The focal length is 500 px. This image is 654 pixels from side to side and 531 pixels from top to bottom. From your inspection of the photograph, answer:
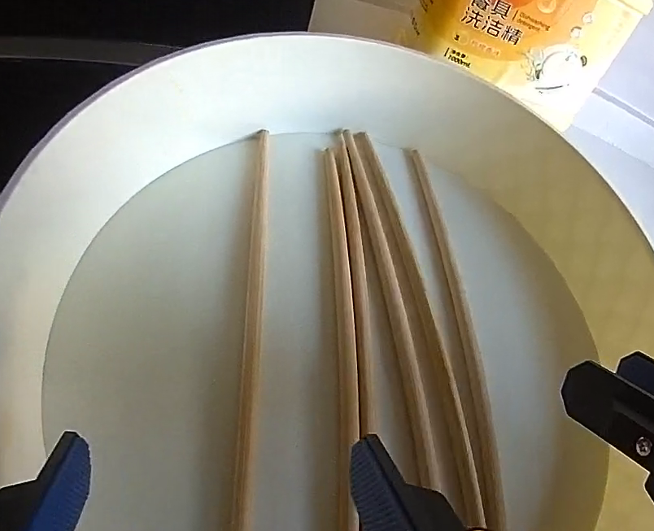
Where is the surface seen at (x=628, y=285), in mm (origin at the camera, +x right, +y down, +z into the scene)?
(155, 6, 221)

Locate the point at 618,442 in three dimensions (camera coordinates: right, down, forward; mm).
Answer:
(92, 49, 127)

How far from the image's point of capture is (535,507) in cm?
18.4

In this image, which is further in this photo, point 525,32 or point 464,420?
point 525,32

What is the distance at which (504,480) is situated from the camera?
7.35 inches

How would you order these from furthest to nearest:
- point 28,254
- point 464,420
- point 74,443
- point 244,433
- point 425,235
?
1. point 425,235
2. point 464,420
3. point 244,433
4. point 28,254
5. point 74,443

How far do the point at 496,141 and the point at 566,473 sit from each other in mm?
164

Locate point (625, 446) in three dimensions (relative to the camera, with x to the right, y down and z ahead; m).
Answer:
(0.093, 0.050, 0.124)

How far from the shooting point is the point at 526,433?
20.1 cm

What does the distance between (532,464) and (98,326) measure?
19.0 cm

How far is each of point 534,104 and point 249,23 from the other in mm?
194

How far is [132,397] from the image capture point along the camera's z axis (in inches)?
6.37

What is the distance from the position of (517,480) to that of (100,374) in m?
0.174

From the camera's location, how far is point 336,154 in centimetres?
24.8

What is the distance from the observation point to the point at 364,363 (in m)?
0.192

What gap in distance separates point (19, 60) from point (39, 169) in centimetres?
20.9

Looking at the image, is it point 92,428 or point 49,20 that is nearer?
point 92,428

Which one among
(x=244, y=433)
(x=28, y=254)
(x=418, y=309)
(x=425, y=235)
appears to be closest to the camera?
(x=28, y=254)

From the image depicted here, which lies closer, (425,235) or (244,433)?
(244,433)

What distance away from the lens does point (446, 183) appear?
0.263m

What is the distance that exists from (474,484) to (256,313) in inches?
4.32

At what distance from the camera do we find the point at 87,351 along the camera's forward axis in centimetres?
16.5

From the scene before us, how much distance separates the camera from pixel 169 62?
17.8cm
